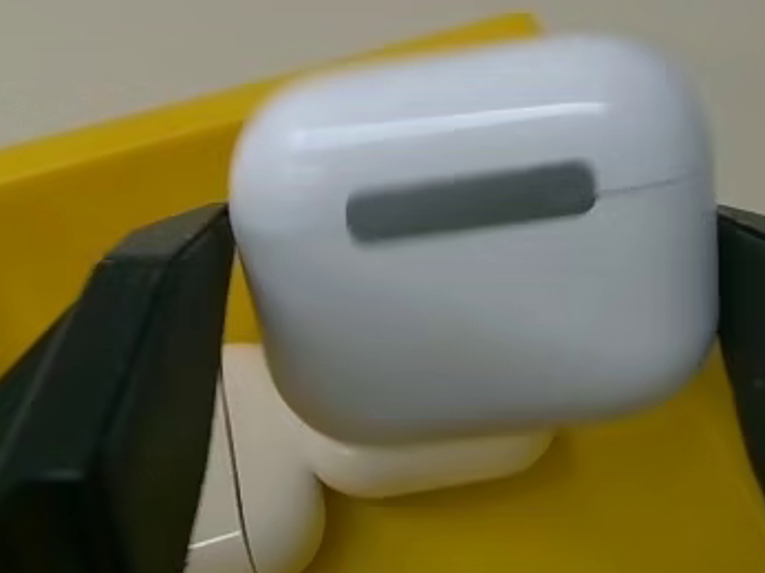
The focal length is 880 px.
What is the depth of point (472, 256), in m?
0.086
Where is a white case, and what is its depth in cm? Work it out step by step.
Position in the image: (477, 236)
Opposite edges: (258, 311), (714, 197)
Span in pixels = √((714 − 258)² + (311 − 197)²) = 470 px
Real span ≈ 4.7 cm
Distance = focal length × real span ÷ span in pixels = 880 × 4.7 ÷ 470 = 8.8 cm
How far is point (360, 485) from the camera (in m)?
0.157
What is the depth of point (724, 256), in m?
0.092
